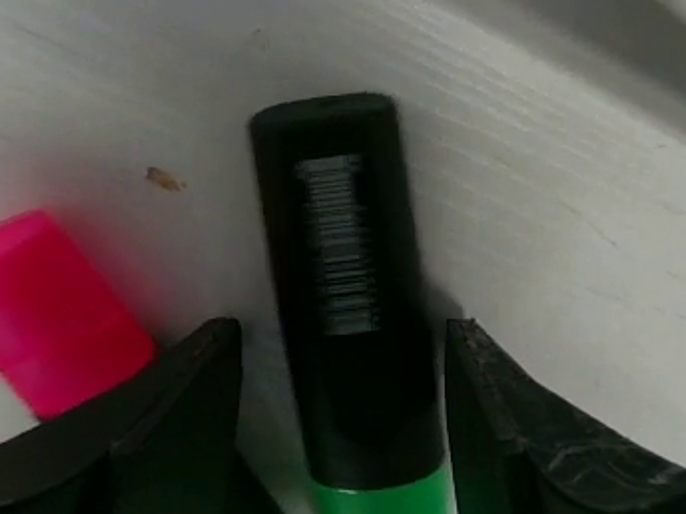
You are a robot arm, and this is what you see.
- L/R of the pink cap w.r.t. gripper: left
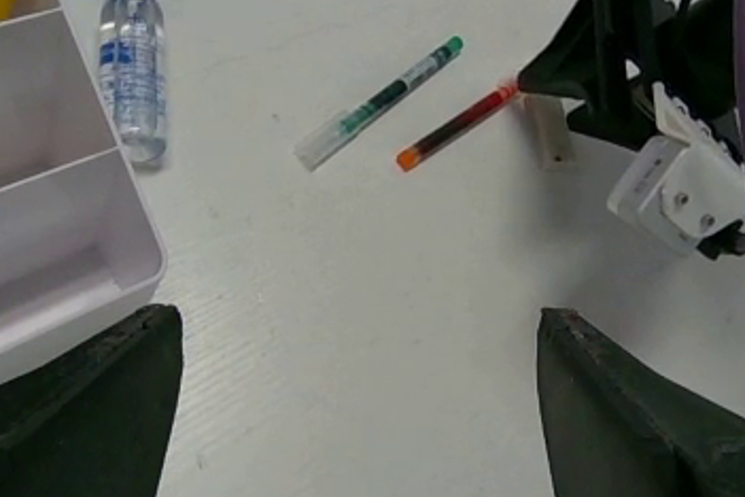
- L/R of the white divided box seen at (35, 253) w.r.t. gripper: left
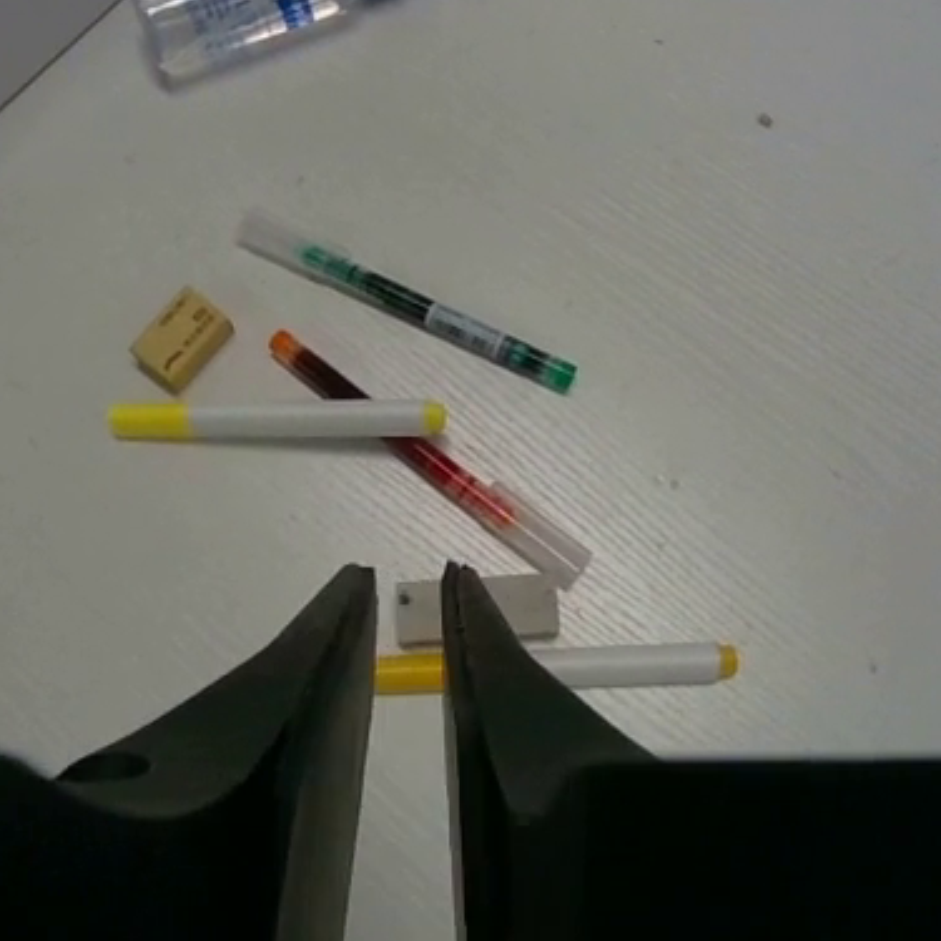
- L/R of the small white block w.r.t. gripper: right
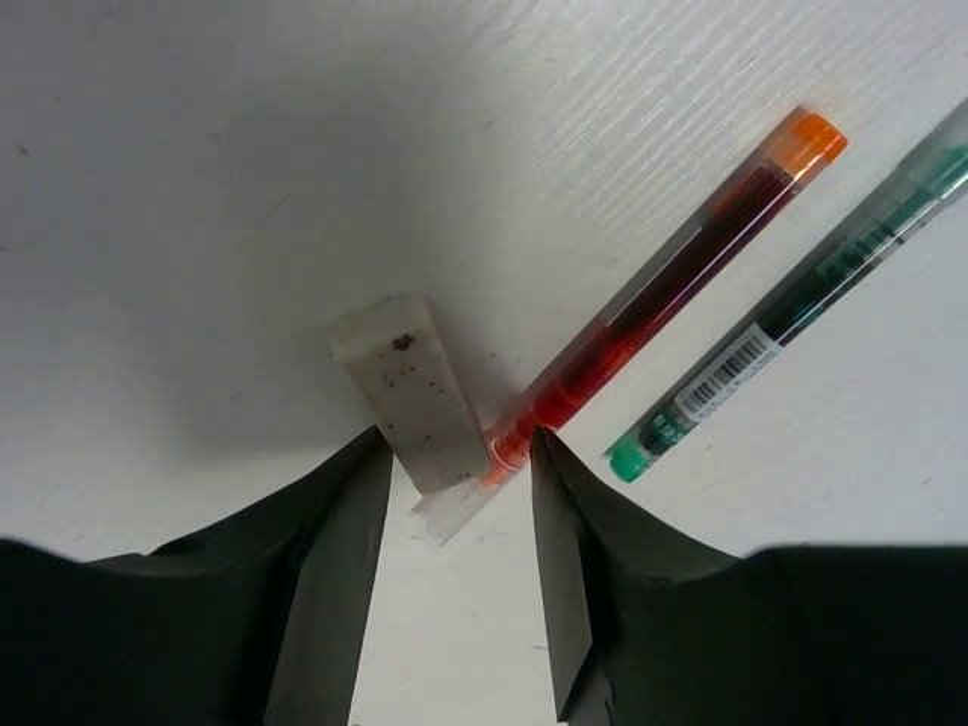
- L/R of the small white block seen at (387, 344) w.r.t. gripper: left
